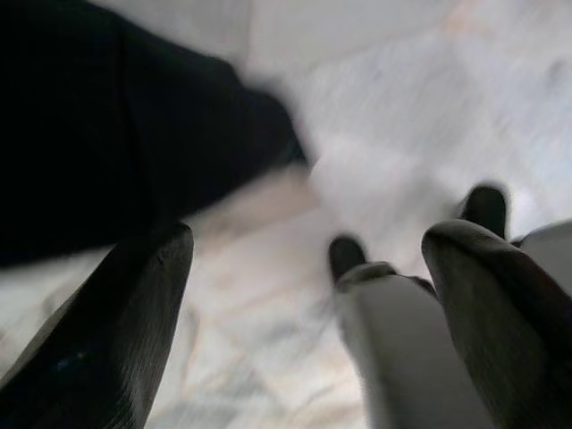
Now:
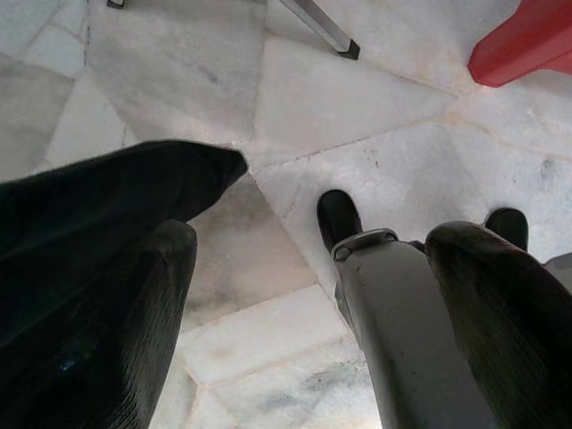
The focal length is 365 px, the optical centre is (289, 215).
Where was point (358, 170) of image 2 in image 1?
[360, 83]
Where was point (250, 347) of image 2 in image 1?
[253, 276]
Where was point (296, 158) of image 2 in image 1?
[294, 73]
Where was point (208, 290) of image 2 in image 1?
[207, 218]
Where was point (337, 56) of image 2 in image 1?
out of view
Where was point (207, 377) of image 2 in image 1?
[209, 310]
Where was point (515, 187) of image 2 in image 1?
[523, 95]
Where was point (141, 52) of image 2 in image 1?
out of view
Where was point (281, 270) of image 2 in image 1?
[283, 192]
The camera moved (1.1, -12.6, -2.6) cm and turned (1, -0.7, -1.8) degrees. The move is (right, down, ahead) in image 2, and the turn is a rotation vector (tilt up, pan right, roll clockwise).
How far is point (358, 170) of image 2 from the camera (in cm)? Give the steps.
Match in image 1: (360, 83)
Lens distortion: small
With the camera's turn undone = (360, 83) rotated by (-1, 0.7, 1.8) degrees = (368, 92)
Disparity in y = 92 - 170 = -78 px
Pixels from centre = 92 - 215 = -123 px
Depth = (focal length × move down - pixels from centre × move ahead) / disparity = (365 × (-12.6) - (-123) × (-2.6)) / (-78) = (-4599 - 319.8) / (-78) = -4918.8 / (-78) = 63.1 cm
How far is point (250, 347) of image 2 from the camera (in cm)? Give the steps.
Match in image 1: (253, 276)
Lens distortion: small
With the camera's turn undone = (253, 276) rotated by (-1, 0.7, 1.8) degrees = (255, 281)
Disparity in y = 281 - 347 = -66 px
Pixels from centre = 281 - 215 = 66 px
Depth = (focal length × move down - pixels from centre × move ahead) / disparity = (365 × (-12.6) - 66 × (-2.6)) / (-66) = (-4599 - (-171.6)) / (-66) = -4427.4 / (-66) = 67.1 cm
